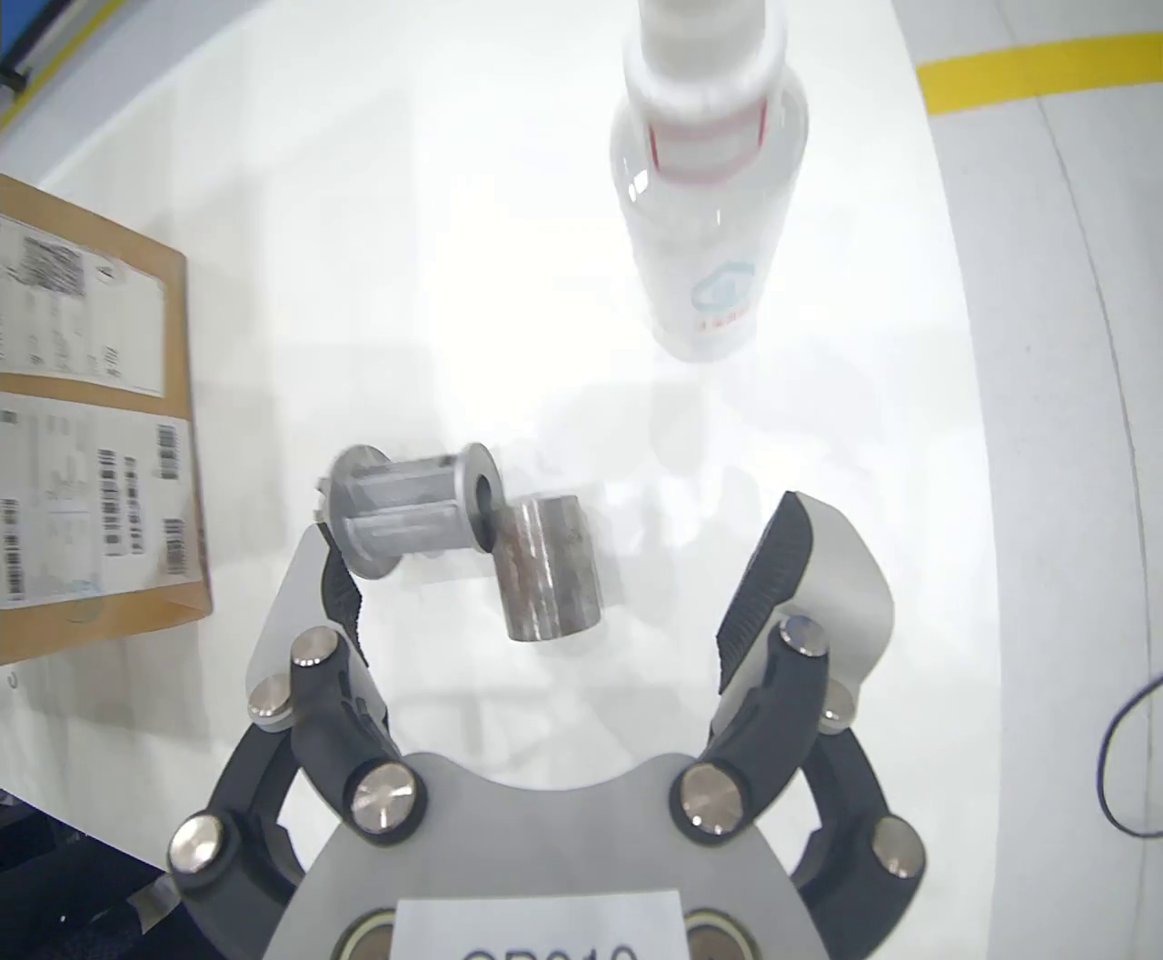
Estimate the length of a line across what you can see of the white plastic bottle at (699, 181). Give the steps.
True span ≈ 3.8 cm
Endpoints: (613, 181), (795, 181)
Apparent span = 795 - 613 = 182 px
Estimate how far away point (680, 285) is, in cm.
11.3
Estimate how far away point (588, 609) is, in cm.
17.4
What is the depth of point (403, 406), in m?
0.22
